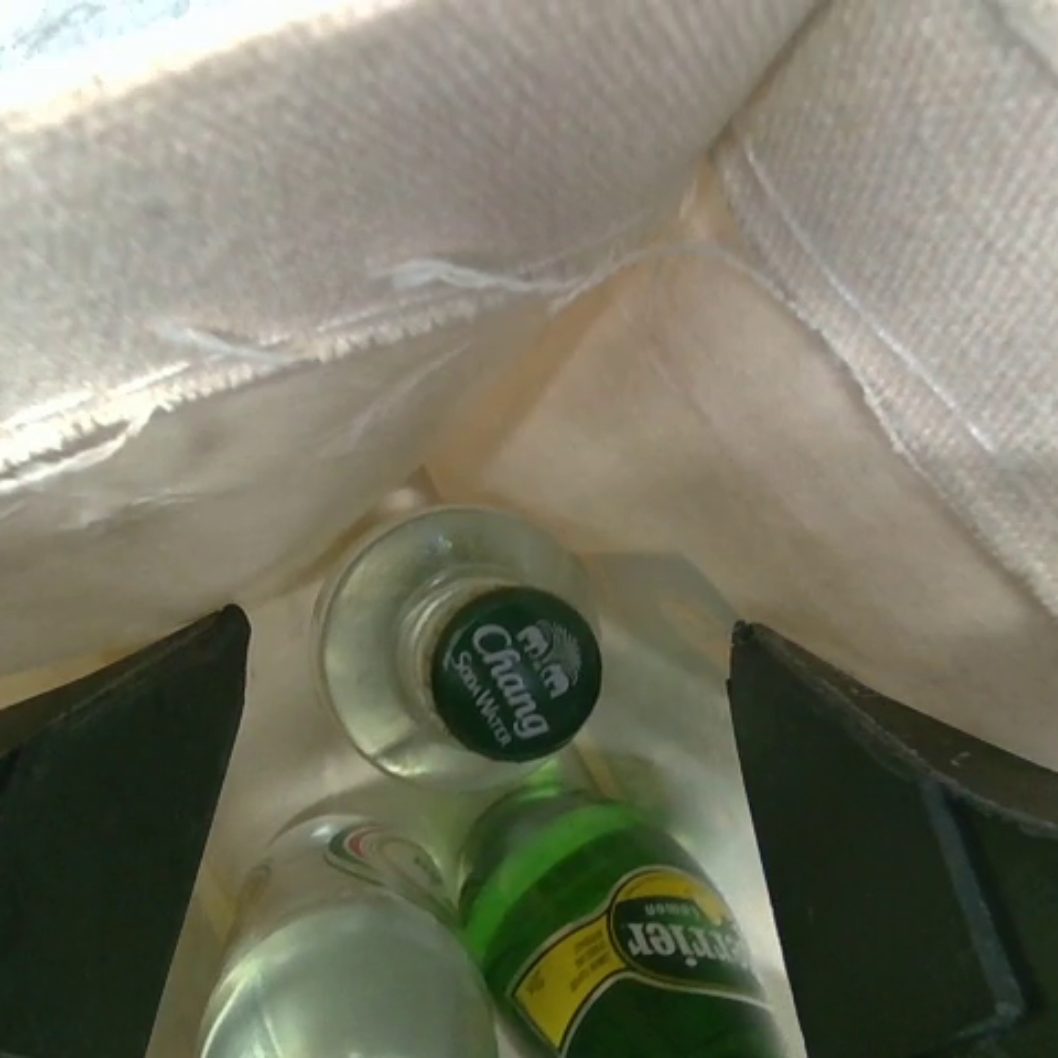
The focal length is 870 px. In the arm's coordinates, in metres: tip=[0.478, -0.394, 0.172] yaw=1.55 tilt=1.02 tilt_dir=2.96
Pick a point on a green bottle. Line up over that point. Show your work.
Green bottle: pixel (602, 937)
Going straight down, the gripper lands at: (485, 637)
Offset right in the image ≈ 0.034 m
Offset up in the image ≈ -0.065 m
Image right, in the arm's axes = (cos(yaw), sin(yaw)) = (cos(1.55), sin(1.55)) = (0.021, 1.000)
Image up, in the arm's axes = (-sin(yaw), cos(yaw)) = (-1.000, 0.021)
Move = offset right × image right + offset up × image up = 0.034 × (0.021, 1.000) + (-0.065) × (-1.000, 0.021) = (0.066, 0.033) m
New position = tip + move = (0.478, -0.394) + (0.066, 0.033) = (0.544, -0.361) m
Distance to move = √(0.066² + 0.033²) = 0.074 m
Lined up to begin with (within 0.02 m)? 0.074 ≥ 0.02, so no
